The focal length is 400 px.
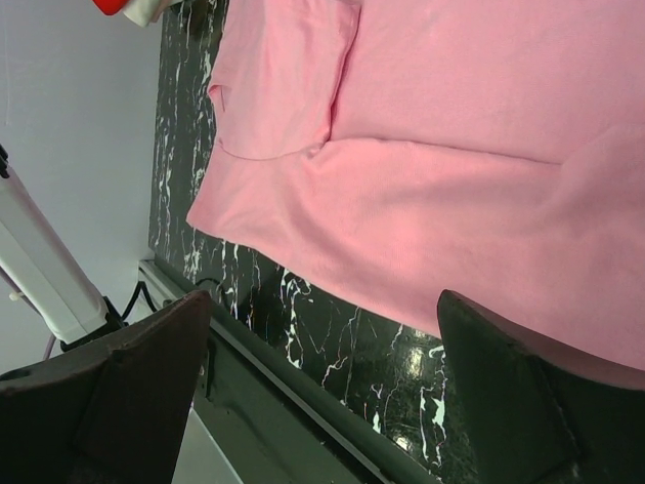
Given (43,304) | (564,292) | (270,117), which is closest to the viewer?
(564,292)

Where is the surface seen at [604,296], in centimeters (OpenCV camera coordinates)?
(11.8, 2.3, 16.4)

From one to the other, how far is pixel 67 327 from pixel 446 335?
0.47 meters

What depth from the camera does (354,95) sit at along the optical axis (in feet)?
0.95

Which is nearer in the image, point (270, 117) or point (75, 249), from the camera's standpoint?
point (270, 117)

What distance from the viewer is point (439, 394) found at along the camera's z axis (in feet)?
0.75

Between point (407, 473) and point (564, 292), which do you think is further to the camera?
point (407, 473)

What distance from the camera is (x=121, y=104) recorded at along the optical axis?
718mm

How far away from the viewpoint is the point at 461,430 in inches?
8.57

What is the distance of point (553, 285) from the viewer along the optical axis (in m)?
0.18

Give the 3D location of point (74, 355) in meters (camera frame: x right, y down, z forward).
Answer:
(-0.055, 0.025, 0.088)

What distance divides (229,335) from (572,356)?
0.43m

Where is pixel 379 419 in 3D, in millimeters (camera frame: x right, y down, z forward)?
(39, 120, 268)

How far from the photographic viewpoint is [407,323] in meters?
0.23

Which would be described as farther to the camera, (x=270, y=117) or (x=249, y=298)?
(x=249, y=298)

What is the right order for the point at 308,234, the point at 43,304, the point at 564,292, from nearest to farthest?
the point at 564,292 → the point at 308,234 → the point at 43,304

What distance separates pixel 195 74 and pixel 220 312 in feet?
1.09

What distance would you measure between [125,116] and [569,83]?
0.74 metres

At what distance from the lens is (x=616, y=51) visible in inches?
6.34

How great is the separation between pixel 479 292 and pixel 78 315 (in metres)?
0.45

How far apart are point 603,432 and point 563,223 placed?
0.454ft

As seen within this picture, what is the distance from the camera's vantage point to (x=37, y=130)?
2.166ft

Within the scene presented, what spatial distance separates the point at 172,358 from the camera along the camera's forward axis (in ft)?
0.37
